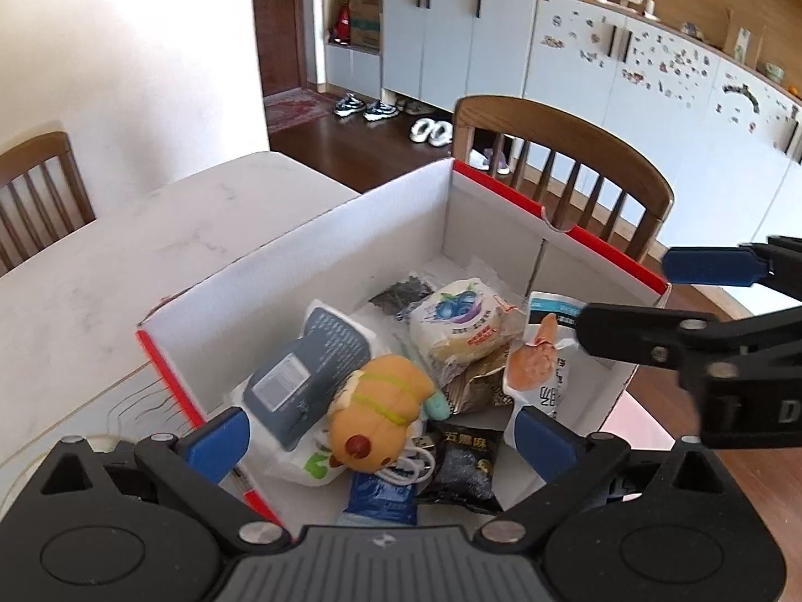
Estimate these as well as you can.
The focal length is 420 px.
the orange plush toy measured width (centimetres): 4
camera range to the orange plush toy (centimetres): 22
